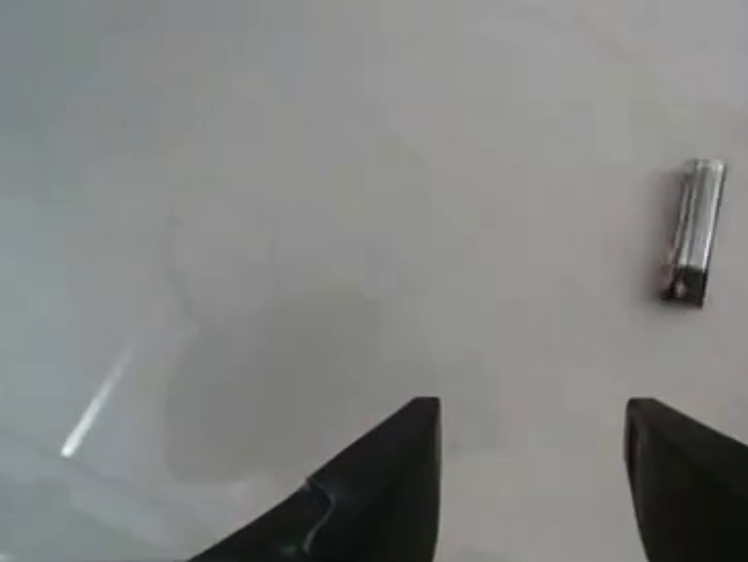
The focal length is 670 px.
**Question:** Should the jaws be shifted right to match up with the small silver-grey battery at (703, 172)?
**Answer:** Yes.

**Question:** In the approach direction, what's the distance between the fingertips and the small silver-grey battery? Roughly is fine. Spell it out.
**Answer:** One hundred forty-one millimetres.

